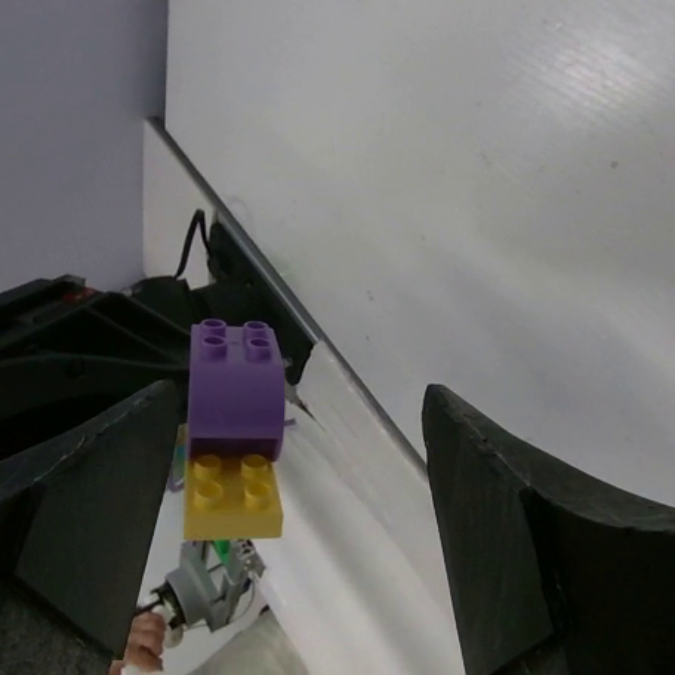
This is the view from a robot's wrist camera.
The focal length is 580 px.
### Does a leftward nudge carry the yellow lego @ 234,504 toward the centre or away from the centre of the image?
away from the centre

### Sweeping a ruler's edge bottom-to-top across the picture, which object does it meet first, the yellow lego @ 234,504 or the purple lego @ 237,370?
the yellow lego

